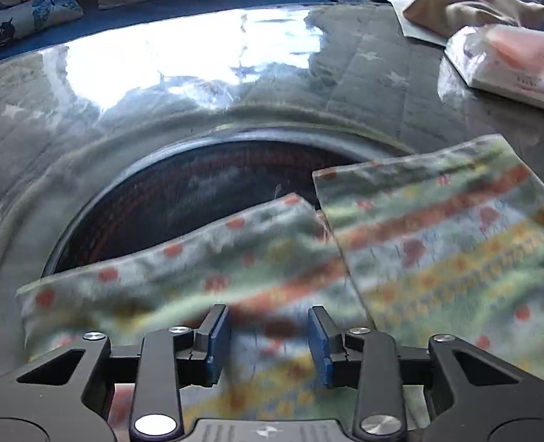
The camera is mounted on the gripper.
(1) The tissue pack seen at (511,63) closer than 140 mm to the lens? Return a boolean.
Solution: False
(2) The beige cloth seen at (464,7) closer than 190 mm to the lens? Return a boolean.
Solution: False
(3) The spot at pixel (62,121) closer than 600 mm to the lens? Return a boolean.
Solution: True
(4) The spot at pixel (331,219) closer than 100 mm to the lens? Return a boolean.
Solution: False
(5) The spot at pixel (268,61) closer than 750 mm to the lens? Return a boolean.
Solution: True
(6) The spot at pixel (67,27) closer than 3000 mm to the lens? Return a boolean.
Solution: True
